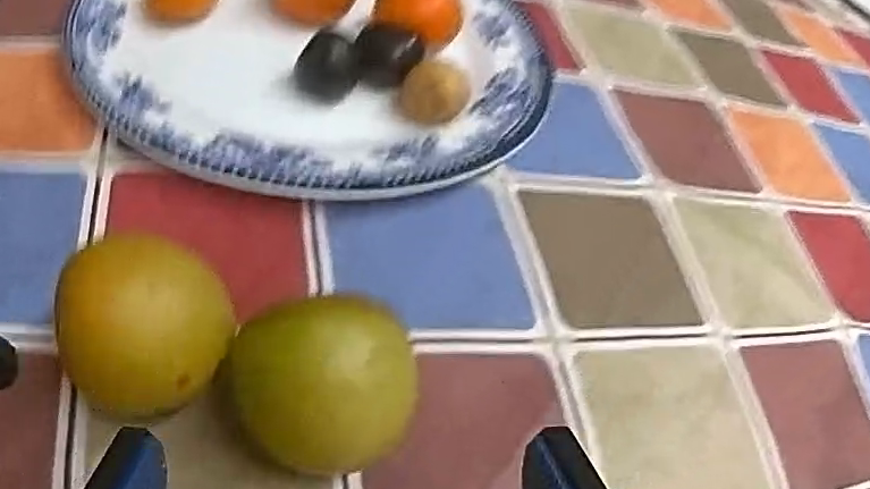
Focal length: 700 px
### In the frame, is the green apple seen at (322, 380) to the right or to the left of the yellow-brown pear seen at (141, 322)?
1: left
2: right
2

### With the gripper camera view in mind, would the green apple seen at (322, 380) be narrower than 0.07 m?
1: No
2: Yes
2

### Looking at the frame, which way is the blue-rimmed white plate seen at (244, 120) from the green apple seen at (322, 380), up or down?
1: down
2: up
2

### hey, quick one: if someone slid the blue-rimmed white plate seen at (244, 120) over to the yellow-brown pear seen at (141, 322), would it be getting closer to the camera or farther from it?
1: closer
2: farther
1

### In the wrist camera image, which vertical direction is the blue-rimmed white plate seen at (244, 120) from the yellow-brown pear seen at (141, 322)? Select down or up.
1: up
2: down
1

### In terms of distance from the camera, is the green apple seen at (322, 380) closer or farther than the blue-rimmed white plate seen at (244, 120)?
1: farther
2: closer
2

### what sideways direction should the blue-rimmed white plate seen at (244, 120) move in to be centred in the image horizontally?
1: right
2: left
1

